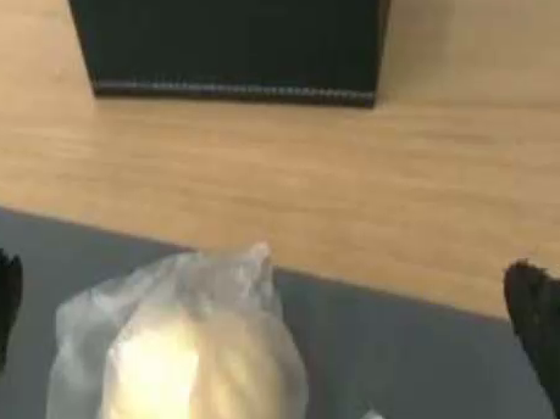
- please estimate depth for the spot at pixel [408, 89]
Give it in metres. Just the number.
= 0.394
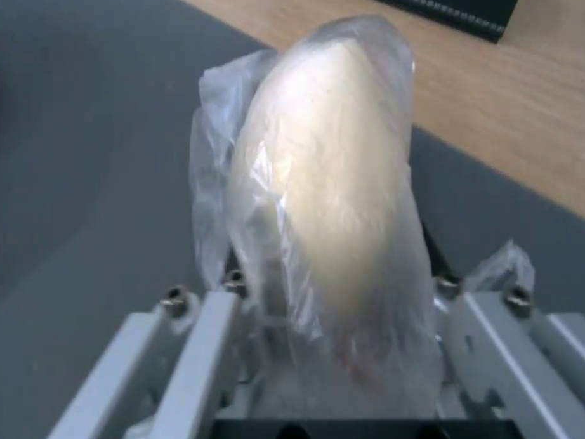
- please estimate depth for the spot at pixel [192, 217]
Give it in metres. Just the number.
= 0.132
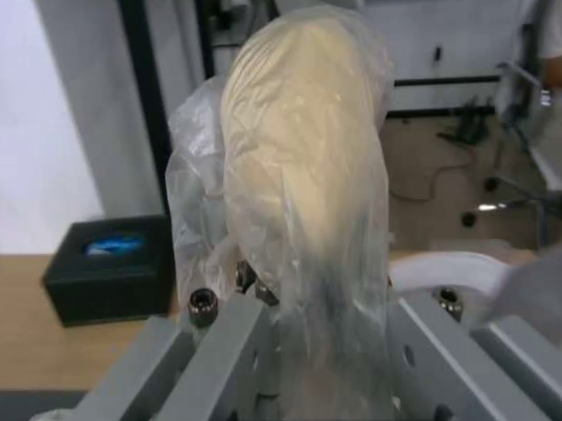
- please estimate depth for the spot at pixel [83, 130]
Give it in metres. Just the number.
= 0.631
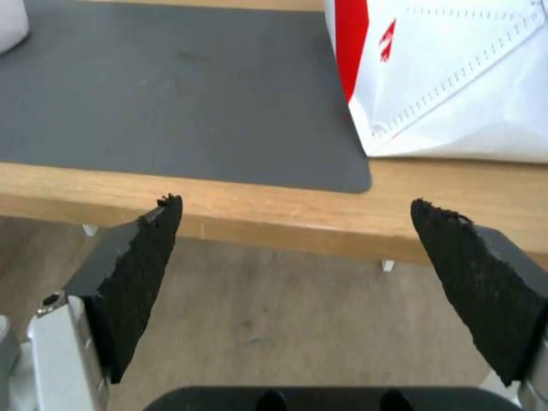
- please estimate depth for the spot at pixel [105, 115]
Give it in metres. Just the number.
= 0.318
